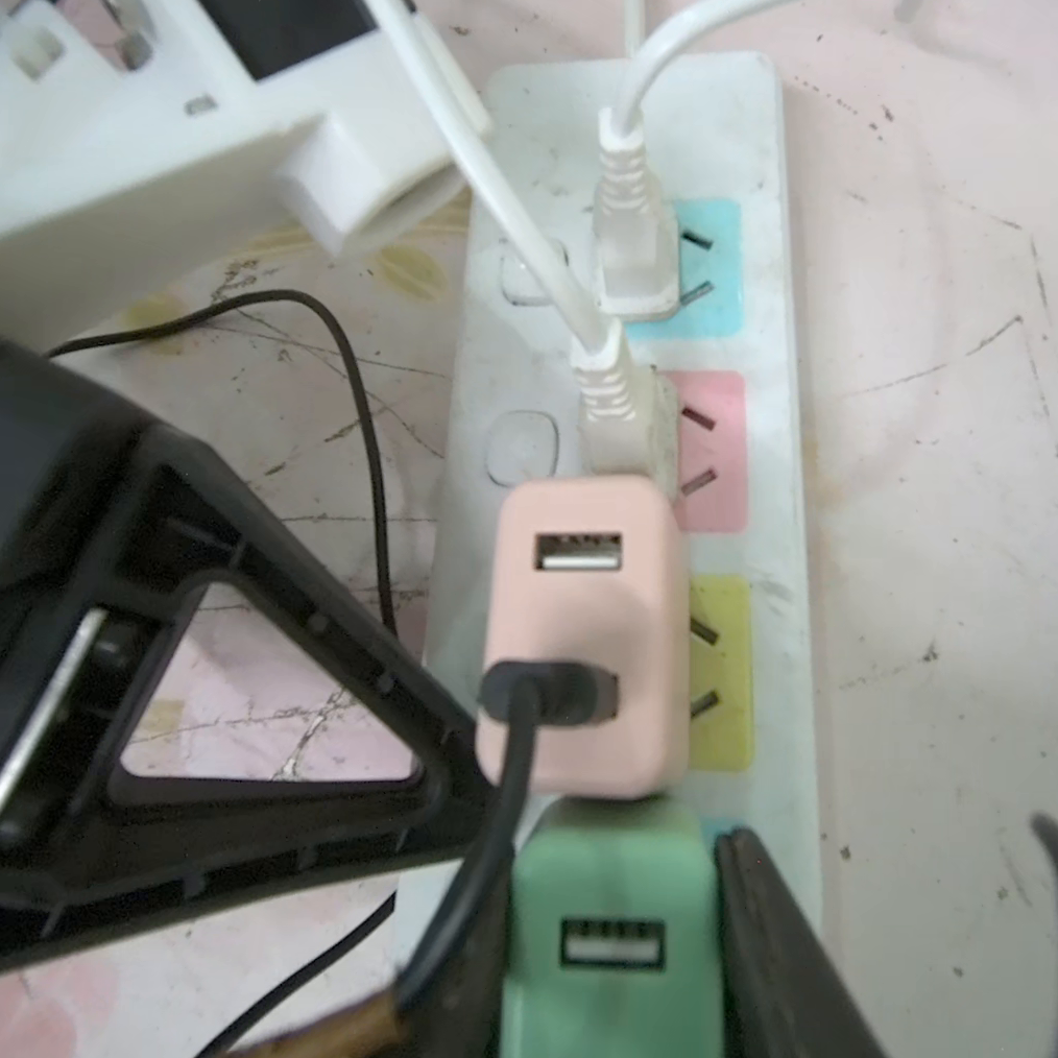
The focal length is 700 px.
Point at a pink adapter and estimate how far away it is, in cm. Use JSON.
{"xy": [591, 590], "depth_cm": 10.4}
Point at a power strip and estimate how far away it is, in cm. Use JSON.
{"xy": [723, 350], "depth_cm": 15.2}
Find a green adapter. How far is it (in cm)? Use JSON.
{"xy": [611, 971], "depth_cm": 8.1}
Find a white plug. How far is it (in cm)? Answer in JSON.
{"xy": [632, 215], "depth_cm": 10.8}
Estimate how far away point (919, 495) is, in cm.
17.4
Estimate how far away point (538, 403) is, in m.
0.162
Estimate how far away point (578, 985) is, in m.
0.081
